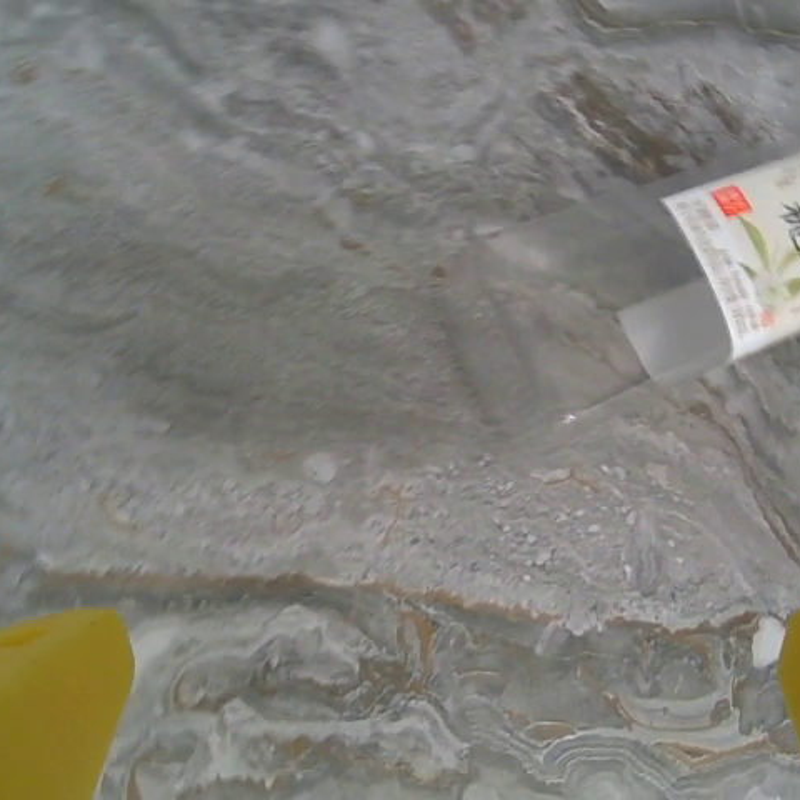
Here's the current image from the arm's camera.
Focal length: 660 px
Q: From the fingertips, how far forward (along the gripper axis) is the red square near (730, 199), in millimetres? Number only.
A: 164
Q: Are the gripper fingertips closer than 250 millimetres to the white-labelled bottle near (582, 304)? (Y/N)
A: Y
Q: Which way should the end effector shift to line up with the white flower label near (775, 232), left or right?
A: right
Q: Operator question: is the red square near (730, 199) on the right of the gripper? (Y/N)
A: Y
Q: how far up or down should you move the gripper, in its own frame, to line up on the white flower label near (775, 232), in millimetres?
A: up: 27
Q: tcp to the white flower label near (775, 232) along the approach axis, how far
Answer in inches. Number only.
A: 6.3
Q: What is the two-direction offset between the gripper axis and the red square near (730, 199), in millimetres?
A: right: 95; up: 38
